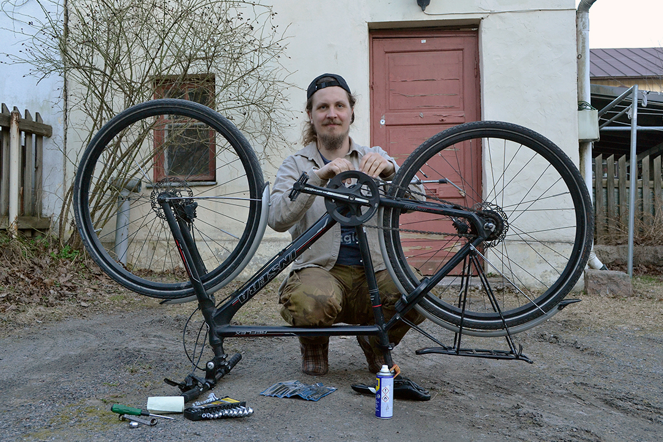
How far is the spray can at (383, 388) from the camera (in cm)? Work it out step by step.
Edge pixels: (384, 364), (383, 418)
True size across the line of sight ≈ 19.6 cm
Apparent size = √((384 − 383)² + (418 − 364)²) = 54 px
Focal length ≈ 510 px
Distance from the camera = focal length × true size ÷ apparent size = 510 × 19.6 ÷ 54 = 185.1 cm
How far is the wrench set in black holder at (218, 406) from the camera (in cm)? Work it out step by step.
Edge pixels: (183, 414), (252, 409)
True size across the line of sight ≈ 24.4 cm
Apparent size = √((252 − 183)² + (414 − 409)²) = 69 px
Distance from the camera = focal length × true size ÷ apparent size = 510 × 24.4 ÷ 69 = 180.3 cm
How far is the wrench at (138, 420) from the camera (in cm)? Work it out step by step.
Edge pixels: (119, 417), (157, 422)
True size across the line of sight ≈ 13.2 cm
Apparent size = √((157 − 119)² + (422 − 417)²) = 38 px
Distance from the camera = focal length × true size ÷ apparent size = 510 × 13.2 ÷ 38 = 177.2 cm
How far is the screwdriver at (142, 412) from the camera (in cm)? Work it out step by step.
Edge pixels: (111, 408), (174, 418)
True size across the line of sight ≈ 22.3 cm
Apparent size = √((174 − 111)² + (418 − 408)²) = 64 px
Distance from the camera = focal length × true size ÷ apparent size = 510 × 22.3 ÷ 64 = 177.7 cm
